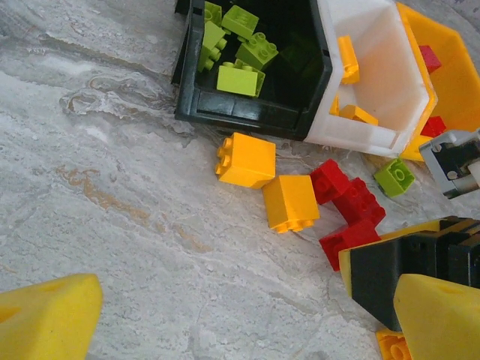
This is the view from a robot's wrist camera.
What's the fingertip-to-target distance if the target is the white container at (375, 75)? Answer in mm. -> 337 mm
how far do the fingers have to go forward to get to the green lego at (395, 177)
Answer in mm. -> 222 mm
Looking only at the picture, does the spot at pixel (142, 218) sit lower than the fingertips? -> no
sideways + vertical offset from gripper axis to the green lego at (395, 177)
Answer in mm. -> right by 162 mm and down by 62 mm
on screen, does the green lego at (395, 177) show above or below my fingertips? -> above
